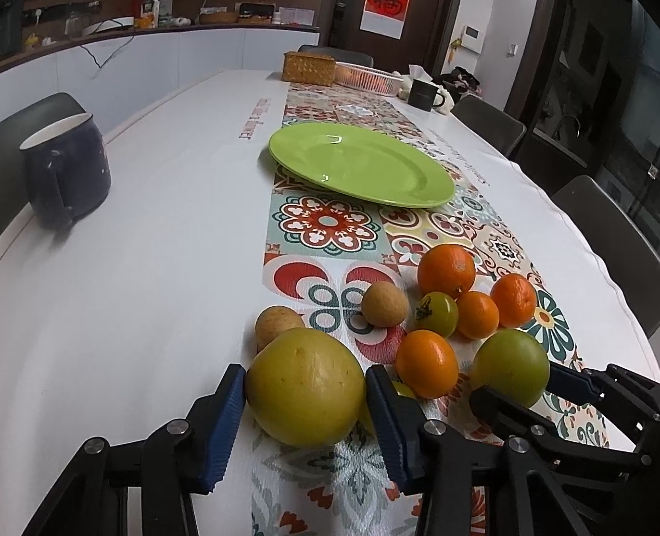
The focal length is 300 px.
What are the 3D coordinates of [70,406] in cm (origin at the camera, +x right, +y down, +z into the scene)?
(-13.5, 6.9, 9.6)

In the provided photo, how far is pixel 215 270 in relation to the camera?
0.184m

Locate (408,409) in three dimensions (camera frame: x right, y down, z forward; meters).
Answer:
(0.027, 0.046, 0.087)

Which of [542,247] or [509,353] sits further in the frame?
[542,247]

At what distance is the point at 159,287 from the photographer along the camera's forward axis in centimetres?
16.5

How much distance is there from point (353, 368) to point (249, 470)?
6.7cm

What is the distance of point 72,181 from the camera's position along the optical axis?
17.0cm

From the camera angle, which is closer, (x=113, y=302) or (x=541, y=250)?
(x=113, y=302)

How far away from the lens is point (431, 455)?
66 millimetres

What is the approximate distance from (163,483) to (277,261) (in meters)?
0.164

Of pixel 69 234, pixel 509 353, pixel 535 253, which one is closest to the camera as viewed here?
pixel 509 353

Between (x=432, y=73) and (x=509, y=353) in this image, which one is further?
(x=432, y=73)

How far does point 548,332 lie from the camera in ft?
0.685

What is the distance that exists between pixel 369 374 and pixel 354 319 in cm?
6.8

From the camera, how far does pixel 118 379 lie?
0.117 m

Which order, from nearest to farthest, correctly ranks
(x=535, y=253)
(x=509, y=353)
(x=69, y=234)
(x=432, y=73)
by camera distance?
(x=509, y=353) → (x=69, y=234) → (x=535, y=253) → (x=432, y=73)

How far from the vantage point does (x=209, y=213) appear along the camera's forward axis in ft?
0.744

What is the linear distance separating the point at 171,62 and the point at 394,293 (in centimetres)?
196.8

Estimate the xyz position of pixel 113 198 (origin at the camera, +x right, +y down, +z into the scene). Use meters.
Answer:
(-0.206, -0.074, 0.224)

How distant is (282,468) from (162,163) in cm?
32.1

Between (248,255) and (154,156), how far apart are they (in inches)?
8.65

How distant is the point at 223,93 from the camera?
0.576 metres

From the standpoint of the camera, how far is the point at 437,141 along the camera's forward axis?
54.6cm
